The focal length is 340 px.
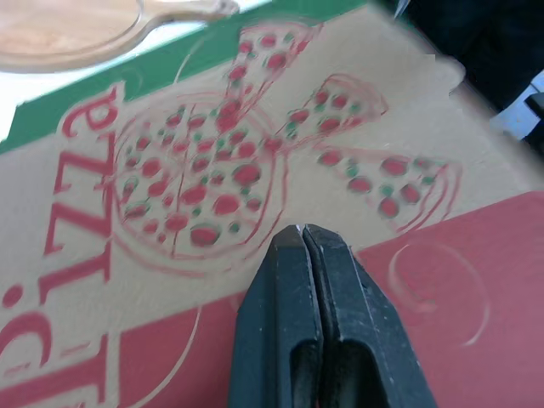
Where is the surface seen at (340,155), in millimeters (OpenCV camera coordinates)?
(24, -17, 119)

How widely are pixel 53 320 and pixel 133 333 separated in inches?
1.26

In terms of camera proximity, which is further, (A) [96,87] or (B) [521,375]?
(A) [96,87]

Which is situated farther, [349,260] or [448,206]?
[448,206]

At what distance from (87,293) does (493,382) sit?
0.12 meters

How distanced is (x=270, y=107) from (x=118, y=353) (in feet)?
0.34

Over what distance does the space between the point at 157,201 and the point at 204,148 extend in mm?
29

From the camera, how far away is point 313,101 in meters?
0.14

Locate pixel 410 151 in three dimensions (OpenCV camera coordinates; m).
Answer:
(0.046, -0.018, 0.113)

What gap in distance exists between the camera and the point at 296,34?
0.16 m

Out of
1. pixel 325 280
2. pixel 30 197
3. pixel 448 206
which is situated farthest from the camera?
pixel 30 197

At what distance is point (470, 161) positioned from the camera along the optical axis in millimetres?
107

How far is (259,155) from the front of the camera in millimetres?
128

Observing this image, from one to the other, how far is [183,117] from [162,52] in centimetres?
5.5

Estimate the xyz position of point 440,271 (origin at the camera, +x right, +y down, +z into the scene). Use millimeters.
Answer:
(46, 19, 92)

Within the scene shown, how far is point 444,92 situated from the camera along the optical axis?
121 mm

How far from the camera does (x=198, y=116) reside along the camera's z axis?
0.480 feet

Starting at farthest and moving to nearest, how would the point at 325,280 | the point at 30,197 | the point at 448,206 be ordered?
the point at 30,197
the point at 448,206
the point at 325,280

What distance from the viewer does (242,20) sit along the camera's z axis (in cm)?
17.5

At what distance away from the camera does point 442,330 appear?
0.273ft

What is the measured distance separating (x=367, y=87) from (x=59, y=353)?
0.467ft

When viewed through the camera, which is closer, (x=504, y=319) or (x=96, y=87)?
(x=504, y=319)

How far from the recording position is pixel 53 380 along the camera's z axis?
0.326ft
